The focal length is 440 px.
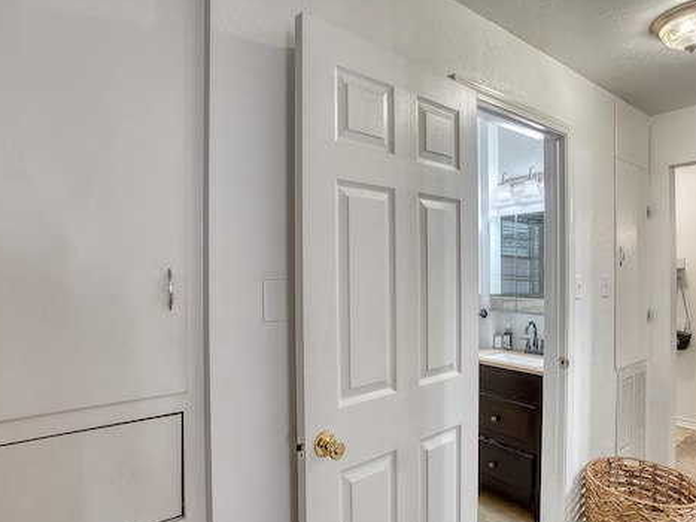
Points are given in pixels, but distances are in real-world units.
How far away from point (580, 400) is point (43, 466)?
2.29m

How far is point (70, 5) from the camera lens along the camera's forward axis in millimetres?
985

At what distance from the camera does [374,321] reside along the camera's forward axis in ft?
4.14

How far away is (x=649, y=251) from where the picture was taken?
278cm

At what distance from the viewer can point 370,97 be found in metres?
1.28

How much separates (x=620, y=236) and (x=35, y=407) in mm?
2818

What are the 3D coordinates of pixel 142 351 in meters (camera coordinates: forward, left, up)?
(1.03, 0.48, -0.21)

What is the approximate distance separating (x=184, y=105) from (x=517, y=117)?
145 centimetres

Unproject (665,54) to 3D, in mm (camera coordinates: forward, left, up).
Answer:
(2079, -1514, 981)

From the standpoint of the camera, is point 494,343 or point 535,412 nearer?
point 535,412

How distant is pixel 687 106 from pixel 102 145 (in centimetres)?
323

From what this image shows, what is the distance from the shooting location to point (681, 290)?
3876 millimetres

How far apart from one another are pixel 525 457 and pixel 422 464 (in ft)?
4.25

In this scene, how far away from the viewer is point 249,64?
3.87 feet

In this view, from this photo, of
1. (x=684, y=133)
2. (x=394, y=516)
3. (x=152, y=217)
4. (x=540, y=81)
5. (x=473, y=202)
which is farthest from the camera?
(x=684, y=133)

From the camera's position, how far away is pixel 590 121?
2354mm

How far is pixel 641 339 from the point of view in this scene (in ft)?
8.80

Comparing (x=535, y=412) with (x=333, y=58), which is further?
(x=535, y=412)

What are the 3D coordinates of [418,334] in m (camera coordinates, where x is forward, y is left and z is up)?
(1.37, -0.22, -0.23)

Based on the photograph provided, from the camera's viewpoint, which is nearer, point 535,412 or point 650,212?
point 535,412

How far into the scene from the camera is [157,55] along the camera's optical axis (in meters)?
1.08

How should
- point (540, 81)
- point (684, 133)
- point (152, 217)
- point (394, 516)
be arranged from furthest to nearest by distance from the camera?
1. point (684, 133)
2. point (540, 81)
3. point (394, 516)
4. point (152, 217)

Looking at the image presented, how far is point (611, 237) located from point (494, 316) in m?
1.02
